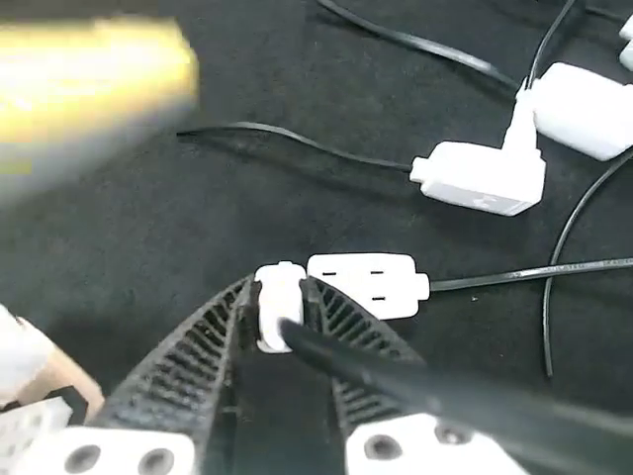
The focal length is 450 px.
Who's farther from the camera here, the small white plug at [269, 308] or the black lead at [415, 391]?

The small white plug.

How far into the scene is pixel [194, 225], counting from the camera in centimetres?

23 cm.

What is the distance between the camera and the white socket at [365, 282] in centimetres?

20 cm.

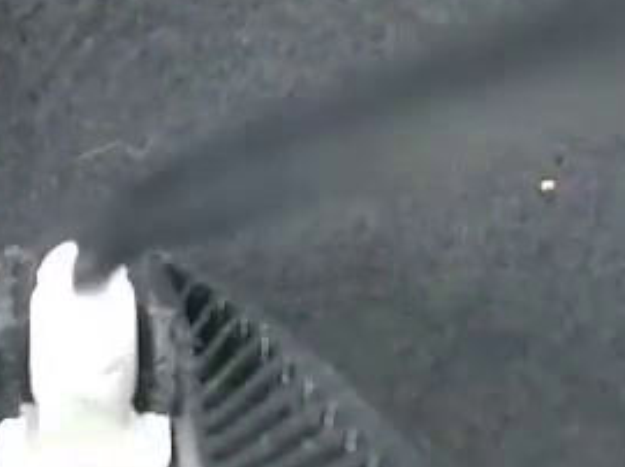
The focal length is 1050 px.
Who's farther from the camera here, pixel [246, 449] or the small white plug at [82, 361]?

The small white plug at [82, 361].

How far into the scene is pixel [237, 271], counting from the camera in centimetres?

15 cm.

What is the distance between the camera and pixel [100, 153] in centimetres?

15 cm.

